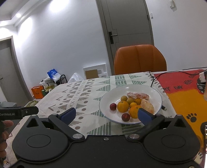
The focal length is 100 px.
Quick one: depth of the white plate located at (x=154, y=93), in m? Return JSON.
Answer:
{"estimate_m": 0.315}
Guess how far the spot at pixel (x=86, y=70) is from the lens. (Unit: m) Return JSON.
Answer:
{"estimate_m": 1.867}
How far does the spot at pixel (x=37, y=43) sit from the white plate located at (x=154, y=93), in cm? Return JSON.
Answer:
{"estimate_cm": 251.0}
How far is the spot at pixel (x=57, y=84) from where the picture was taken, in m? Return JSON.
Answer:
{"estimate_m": 1.964}
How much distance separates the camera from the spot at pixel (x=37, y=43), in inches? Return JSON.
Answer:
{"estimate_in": 67.4}
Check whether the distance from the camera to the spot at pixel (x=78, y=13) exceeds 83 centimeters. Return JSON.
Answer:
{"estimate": true}
